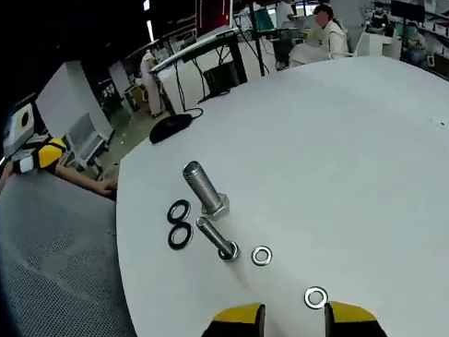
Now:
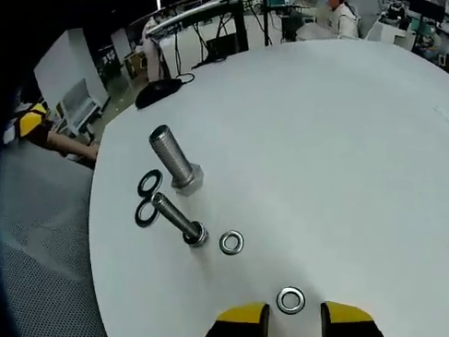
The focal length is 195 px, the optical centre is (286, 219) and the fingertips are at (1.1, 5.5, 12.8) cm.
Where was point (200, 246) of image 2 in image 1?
[234, 260]
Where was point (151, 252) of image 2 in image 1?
[187, 270]
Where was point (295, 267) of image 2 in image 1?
[318, 272]
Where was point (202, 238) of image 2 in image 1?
[235, 254]
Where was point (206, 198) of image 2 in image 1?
[234, 222]
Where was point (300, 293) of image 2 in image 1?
[324, 291]
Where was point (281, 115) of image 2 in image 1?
[290, 144]
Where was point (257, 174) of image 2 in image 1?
[275, 197]
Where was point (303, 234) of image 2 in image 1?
[321, 245]
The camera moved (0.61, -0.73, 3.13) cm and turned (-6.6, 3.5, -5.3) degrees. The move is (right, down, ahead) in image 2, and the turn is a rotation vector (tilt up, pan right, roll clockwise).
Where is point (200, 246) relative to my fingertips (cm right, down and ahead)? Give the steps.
In image 1: (234, 260)
Lens distortion: too large to triangulate
Estimated depth ≈ 14.5 cm
Right of the camera ≈ -6.9 cm
Down from the camera ≈ 2.1 cm
Offset = (right, down, depth) - fingertips = (-6.9, 2.1, 14.5) - (1.1, 5.5, 12.8) = (-8.0, -3.4, 1.7) cm
Between the fingers? no
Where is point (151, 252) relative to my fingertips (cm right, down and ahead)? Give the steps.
In image 1: (187, 270)
Lens distortion: too large to triangulate
Estimated depth ≈ 14.3 cm
Right of the camera ≈ -12.2 cm
Down from the camera ≈ 3.0 cm
Offset = (right, down, depth) - fingertips = (-12.2, 3.0, 14.3) - (1.1, 5.5, 12.8) = (-13.3, -2.5, 1.5) cm
Between the fingers? no
